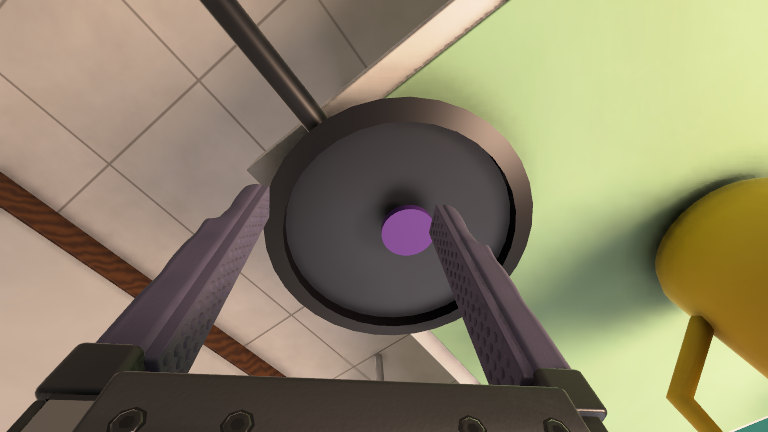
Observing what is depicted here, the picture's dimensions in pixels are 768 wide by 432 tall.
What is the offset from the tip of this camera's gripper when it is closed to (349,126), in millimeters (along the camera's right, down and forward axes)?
(-15, -75, 125)

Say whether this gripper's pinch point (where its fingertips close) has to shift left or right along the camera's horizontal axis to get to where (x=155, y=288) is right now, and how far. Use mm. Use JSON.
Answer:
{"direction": "left", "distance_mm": 44}

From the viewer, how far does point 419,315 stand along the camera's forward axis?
0.412 m

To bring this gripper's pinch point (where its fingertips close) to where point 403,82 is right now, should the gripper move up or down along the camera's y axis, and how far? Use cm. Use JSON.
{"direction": "up", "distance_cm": 13.2}

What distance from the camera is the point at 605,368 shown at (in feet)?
1.840

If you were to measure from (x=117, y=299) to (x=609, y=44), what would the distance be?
4.839ft

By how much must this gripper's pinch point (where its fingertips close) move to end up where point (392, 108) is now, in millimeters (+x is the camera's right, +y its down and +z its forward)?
(23, -90, 123)

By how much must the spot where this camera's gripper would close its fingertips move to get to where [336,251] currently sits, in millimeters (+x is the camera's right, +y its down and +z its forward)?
(-37, 42, 200)

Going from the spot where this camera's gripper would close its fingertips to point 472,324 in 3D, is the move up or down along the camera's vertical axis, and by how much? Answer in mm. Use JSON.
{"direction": "down", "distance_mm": 38}

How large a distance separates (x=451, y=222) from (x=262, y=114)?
1038 millimetres

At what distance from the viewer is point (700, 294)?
38.5 cm

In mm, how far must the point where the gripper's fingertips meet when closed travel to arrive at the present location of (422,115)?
160

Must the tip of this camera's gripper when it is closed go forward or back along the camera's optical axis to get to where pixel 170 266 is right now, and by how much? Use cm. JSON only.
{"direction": "back", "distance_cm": 7.2}

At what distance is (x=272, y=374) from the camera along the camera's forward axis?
1.520 meters

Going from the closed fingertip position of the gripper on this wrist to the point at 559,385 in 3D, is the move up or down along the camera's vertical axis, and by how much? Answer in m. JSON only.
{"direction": "down", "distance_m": 0.041}

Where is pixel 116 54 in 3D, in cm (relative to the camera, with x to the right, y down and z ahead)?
(-75.7, -45.7, 94.9)

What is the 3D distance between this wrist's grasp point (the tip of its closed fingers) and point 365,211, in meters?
0.182

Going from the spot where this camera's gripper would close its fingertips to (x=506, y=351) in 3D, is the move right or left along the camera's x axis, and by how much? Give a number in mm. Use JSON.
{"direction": "right", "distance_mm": 48}

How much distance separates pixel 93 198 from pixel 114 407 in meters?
1.434

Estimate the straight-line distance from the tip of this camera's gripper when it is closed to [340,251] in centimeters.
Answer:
20.7
